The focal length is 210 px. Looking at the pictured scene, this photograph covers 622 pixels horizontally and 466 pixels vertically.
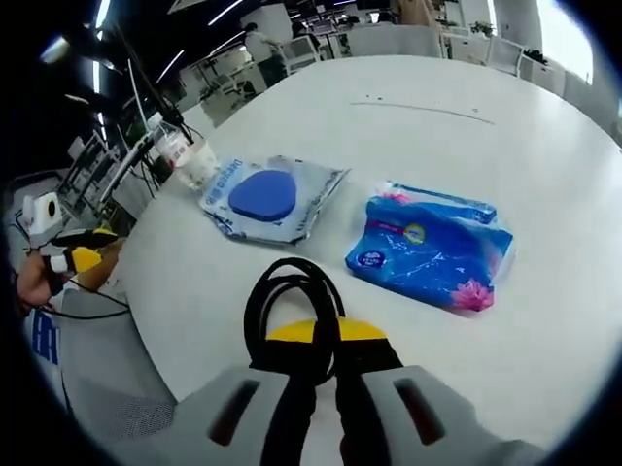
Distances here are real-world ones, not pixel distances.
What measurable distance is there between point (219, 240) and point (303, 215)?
0.126m

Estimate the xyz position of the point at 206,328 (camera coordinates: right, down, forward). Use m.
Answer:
(-0.124, 0.110, 0.179)

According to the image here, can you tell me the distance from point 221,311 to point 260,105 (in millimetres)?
602

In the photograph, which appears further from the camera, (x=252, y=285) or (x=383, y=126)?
(x=383, y=126)

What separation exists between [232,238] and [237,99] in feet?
15.208

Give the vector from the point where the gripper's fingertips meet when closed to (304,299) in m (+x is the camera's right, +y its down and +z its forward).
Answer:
(-0.025, 0.007, 0.045)

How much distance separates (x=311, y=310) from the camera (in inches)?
6.50

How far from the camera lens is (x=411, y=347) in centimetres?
12.5

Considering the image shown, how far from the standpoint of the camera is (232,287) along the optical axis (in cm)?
20.0

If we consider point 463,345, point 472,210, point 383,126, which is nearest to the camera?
point 463,345

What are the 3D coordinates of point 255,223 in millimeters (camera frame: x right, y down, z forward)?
(-77, -5, 235)

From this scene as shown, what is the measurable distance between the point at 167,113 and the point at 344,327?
758mm

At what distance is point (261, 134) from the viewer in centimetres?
39.3

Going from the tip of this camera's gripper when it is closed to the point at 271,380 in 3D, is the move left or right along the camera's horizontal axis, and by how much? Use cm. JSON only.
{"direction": "left", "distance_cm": 2.8}

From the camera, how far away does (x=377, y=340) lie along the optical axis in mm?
79

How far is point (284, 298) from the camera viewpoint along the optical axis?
178 mm

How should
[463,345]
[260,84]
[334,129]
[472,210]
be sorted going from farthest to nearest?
[260,84]
[334,129]
[472,210]
[463,345]

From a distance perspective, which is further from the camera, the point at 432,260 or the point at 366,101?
the point at 366,101

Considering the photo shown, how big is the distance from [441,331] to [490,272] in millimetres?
60

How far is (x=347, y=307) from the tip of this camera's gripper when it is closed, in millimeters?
33

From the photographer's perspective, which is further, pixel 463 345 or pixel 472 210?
pixel 472 210

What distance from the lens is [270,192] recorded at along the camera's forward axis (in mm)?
247

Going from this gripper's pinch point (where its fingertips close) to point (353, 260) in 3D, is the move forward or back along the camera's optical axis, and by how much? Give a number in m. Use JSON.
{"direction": "forward", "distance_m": 0.040}

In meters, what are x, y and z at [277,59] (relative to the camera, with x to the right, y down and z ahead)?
(-0.716, -2.801, 2.518)

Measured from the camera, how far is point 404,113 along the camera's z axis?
11.69 inches

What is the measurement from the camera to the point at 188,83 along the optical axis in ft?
10.041

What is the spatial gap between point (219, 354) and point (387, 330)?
0.162m
